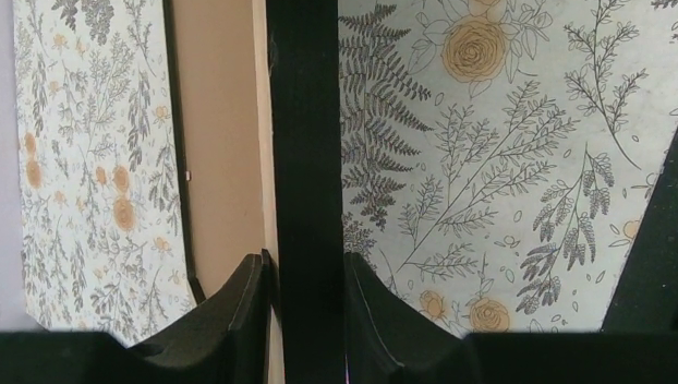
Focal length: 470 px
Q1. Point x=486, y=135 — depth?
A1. 29.9cm.

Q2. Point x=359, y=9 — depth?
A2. 32.9cm.

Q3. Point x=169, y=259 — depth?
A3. 48.4cm.

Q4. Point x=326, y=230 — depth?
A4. 12.6cm.

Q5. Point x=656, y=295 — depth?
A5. 26.6cm.

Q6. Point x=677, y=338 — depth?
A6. 3.4cm.

